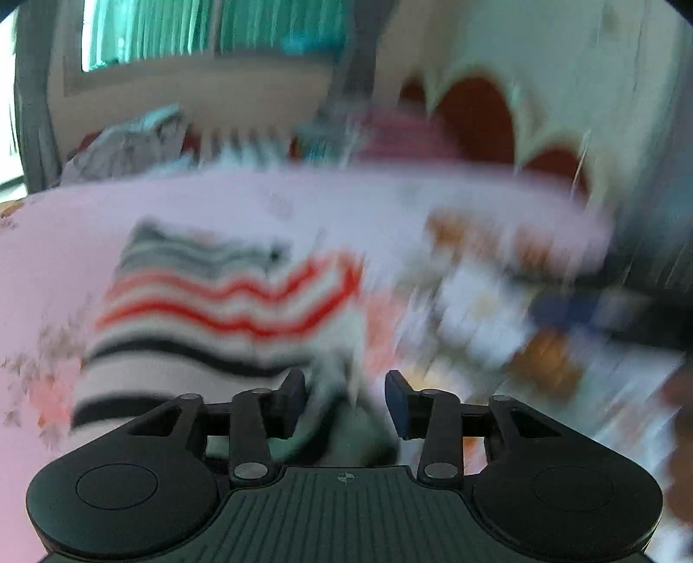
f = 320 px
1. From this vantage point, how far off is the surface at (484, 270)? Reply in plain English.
From where the picture was taken, the surface at (484, 270) is about 412 mm away.
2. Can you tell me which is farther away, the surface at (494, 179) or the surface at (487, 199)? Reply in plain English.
For the surface at (494, 179) versus the surface at (487, 199), the deeper object is the surface at (494, 179).
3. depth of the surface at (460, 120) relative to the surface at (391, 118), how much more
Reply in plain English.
Along the optical axis, the surface at (460, 120) lies beyond the surface at (391, 118) by 283 mm.
